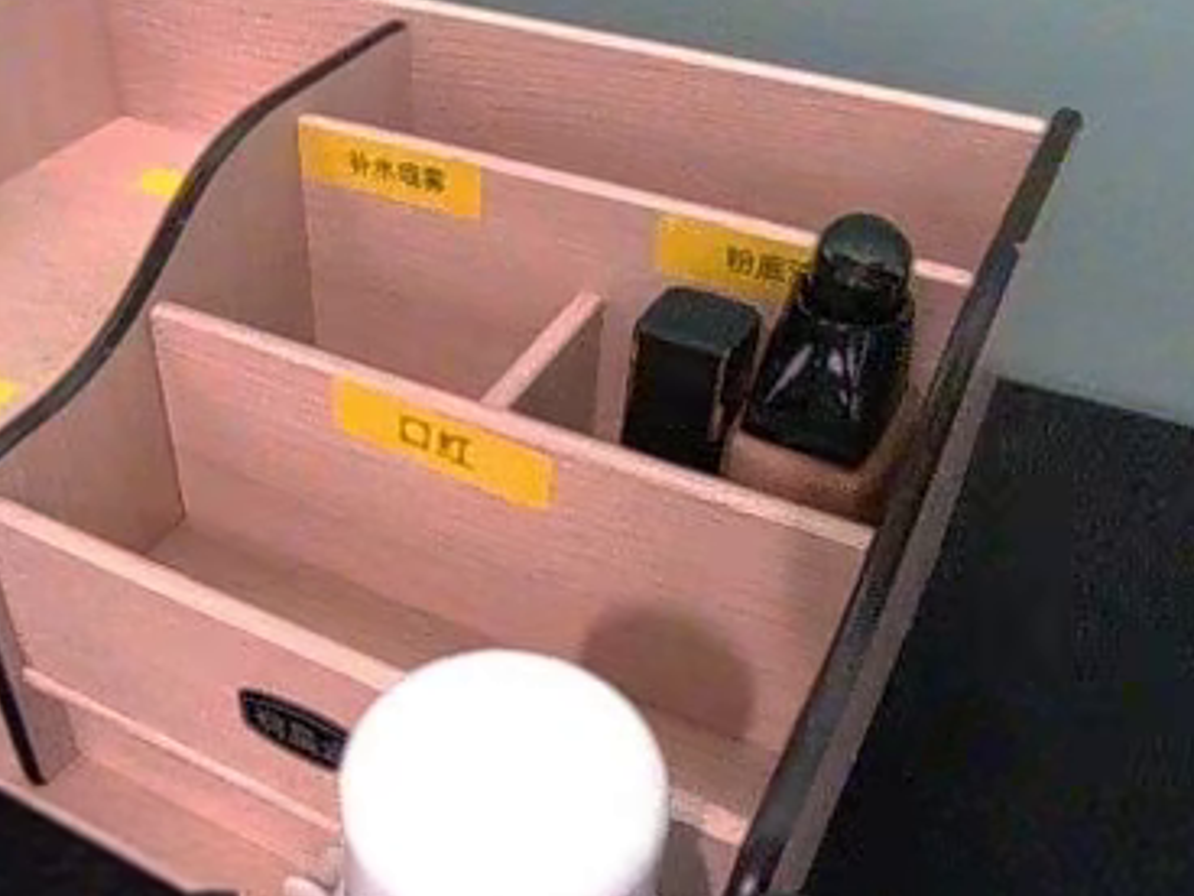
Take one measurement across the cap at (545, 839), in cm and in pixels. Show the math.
Real span ≈ 3.2 cm
Edge pixels: (345, 839), (663, 839)
Apparent span = 663 - 345 = 318 px
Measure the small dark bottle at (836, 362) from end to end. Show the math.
Real span ≈ 4.2 cm
Edge pixels: (804, 450), (888, 222)
Apparent span = √((888 - 804)² + (450 - 222)²) = 243 px
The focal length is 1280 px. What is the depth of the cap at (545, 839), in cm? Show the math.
Distance from the camera = focal length × real span / apparent span = 1280 × 3.2 / 318 = 12.9 cm
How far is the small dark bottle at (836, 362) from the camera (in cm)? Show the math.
Distance from the camera = focal length × real span / apparent span = 1280 × 4.2 / 243 = 22.1 cm
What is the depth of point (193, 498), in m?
0.310
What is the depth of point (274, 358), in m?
0.265
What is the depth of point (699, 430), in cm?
24.4
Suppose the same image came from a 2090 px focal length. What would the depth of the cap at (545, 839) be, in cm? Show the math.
Distance from the camera = focal length × real span / apparent span = 2090 × 3.2 / 318 = 21.0 cm
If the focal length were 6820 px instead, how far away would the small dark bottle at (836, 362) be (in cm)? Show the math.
Distance from the camera = focal length × real span / apparent span = 6820 × 4.2 / 243 = 117.9 cm
